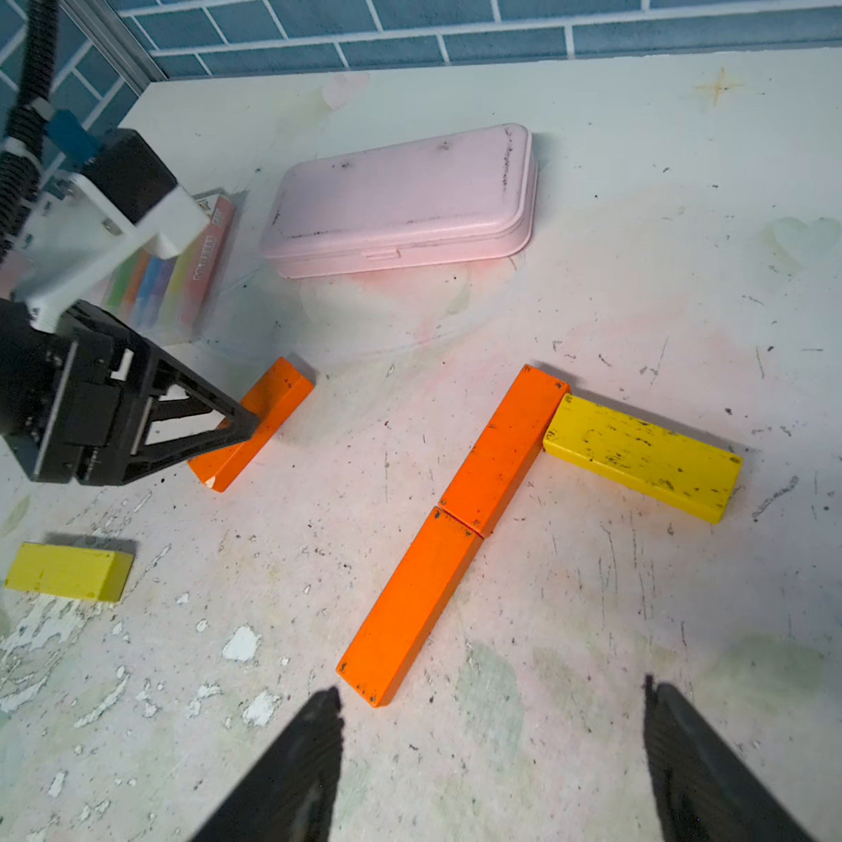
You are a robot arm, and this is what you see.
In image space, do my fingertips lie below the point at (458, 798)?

no

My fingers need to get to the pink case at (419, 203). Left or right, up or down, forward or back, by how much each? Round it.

2 in left, then 3 in up, then 11 in forward

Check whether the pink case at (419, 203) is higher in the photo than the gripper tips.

yes

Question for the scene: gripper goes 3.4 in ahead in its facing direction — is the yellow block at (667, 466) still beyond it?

yes

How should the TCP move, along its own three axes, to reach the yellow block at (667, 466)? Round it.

3 in right, then 1 in down, then 5 in forward

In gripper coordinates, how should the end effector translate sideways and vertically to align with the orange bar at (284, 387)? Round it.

5 in left, then 1 in down

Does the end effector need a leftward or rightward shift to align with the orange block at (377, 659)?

left

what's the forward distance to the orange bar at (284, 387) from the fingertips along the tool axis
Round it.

9 in

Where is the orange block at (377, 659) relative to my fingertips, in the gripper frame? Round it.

2 in left, then 4 in down, then 4 in forward

